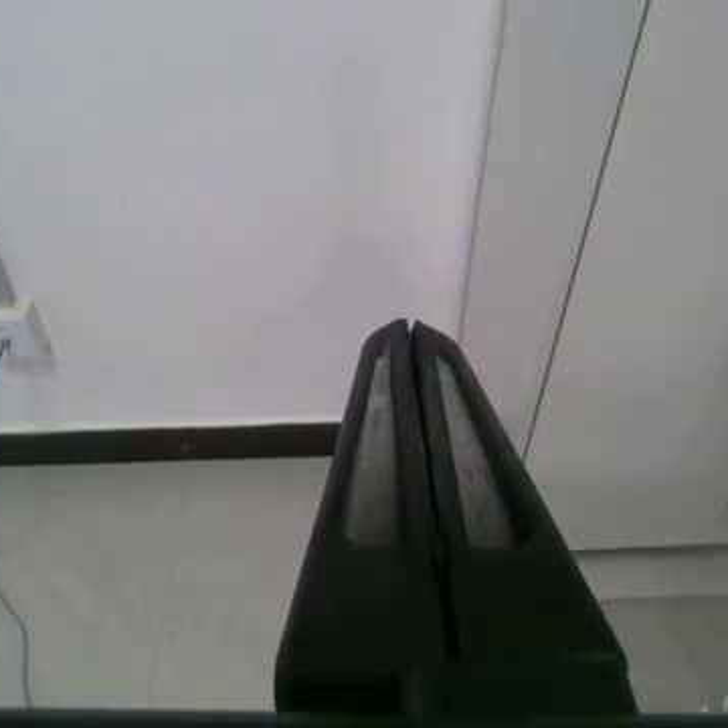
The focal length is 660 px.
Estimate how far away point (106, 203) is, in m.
0.600
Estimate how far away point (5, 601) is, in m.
0.715
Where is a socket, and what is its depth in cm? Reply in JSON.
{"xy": [15, 324], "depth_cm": 65.7}
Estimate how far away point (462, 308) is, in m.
0.703
